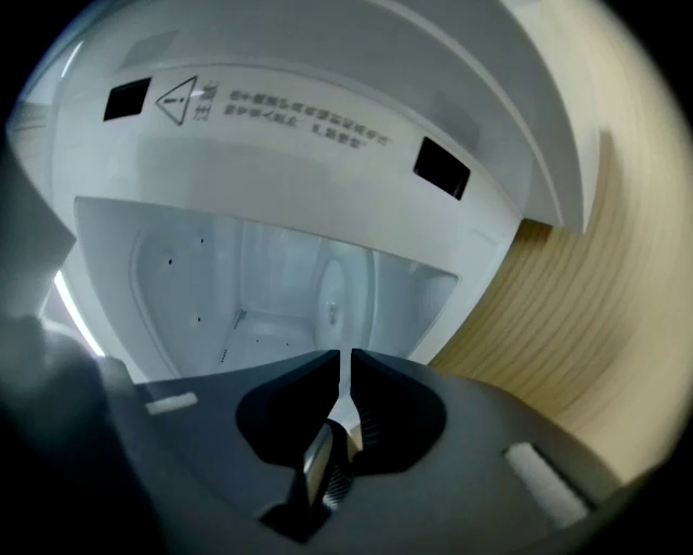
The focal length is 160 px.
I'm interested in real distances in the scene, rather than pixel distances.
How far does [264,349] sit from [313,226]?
304mm

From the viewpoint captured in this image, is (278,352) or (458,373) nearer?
(458,373)

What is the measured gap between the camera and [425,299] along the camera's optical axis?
0.088 m

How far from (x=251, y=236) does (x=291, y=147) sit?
0.239m

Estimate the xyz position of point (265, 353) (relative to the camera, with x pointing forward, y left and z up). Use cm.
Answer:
(26.7, 15.1, -14.6)

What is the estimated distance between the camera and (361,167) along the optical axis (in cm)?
4.8

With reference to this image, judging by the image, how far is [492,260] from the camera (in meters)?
0.064

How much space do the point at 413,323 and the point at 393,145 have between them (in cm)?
9.2

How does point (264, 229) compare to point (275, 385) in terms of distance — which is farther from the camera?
point (264, 229)

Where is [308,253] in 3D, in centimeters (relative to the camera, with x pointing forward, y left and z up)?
(28.5, 7.0, 3.8)

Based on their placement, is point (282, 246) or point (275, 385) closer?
point (275, 385)

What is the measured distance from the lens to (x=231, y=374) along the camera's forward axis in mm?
46

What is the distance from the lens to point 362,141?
0.143 feet

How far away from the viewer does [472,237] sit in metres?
0.055

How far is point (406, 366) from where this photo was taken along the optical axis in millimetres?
62

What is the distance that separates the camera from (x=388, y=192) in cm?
5.3

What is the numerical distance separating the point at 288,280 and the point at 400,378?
0.922 feet
